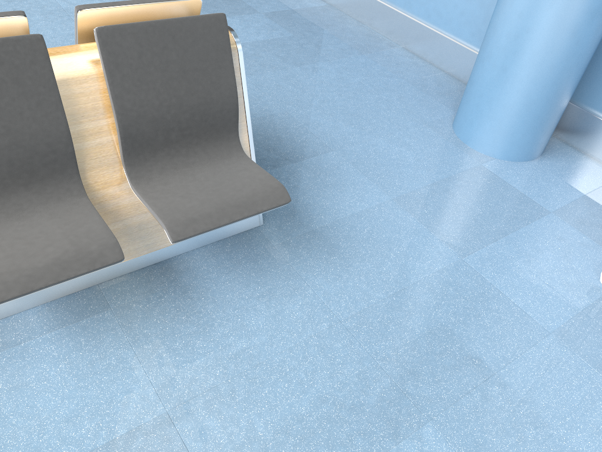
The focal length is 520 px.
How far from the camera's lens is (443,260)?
2.42m

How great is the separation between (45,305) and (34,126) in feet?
2.22

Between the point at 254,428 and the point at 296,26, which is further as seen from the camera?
the point at 296,26

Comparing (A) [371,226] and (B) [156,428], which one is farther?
(A) [371,226]

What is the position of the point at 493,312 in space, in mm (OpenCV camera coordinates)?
(818, 368, 2214)

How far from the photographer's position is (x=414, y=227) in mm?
2573

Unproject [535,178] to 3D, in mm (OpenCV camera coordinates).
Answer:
(1371, -277, 3052)

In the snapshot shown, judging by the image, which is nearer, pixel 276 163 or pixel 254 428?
pixel 254 428

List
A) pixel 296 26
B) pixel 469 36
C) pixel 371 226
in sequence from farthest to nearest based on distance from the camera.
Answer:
1. pixel 296 26
2. pixel 469 36
3. pixel 371 226

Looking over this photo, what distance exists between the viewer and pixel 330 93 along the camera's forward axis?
352 cm

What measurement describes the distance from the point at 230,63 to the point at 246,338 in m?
1.06

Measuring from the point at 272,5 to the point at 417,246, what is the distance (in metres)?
3.12

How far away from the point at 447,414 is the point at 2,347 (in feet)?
5.12

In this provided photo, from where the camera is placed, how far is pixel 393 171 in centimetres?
292

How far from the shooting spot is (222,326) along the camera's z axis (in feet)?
6.50

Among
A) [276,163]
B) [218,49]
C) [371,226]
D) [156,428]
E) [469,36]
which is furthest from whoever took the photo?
[469,36]

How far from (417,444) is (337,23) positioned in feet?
12.3

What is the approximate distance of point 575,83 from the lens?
2898 mm

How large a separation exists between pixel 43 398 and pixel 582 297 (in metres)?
2.22

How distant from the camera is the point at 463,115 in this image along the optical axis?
323 centimetres

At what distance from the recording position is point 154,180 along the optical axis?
1.98 metres

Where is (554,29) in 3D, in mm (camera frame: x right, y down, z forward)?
(1285, -996, 2648)

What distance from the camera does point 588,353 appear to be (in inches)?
83.2
